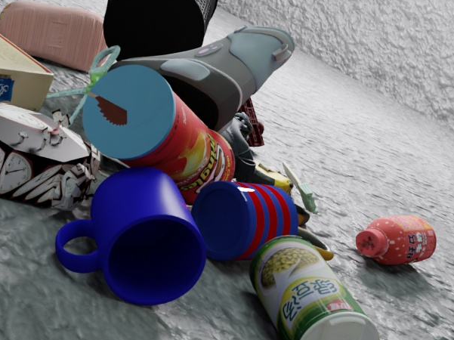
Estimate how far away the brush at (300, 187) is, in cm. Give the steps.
Edges: (285, 162), (314, 213)
True span parallel to the image plane ≈ 7.9 cm
Apparent span = √((314 - 285)² + (213 - 162)²) = 59 px
Focal length ≈ 690 px
Depth = focal length · true span / apparent span = 690 · 7.9 / 59 = 92.4 cm
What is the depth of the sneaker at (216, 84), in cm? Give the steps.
Edges: (115, 65), (263, 26)
True span parallel to the image plane ≈ 19.1 cm
Apparent span = √((263 - 115)² + (65 - 26)²) = 153 px
Depth = focal length · true span / apparent span = 690 · 19.1 / 153 = 86.1 cm
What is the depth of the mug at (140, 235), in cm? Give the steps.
Edges: (164, 172), (73, 272)
True span parallel to the image plane ≈ 10.7 cm
Apparent span = √((164 - 73)² + (272 - 172)²) = 135 px
Depth = focal length · true span / apparent span = 690 · 10.7 / 135 = 54.7 cm
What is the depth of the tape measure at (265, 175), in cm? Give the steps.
Edges: (250, 174), (293, 186)
True span parallel to the image plane ≈ 5.8 cm
Apparent span = √((293 - 250)² + (186 - 174)²) = 45 px
Depth = focal length · true span / apparent span = 690 · 5.8 / 45 = 88.9 cm
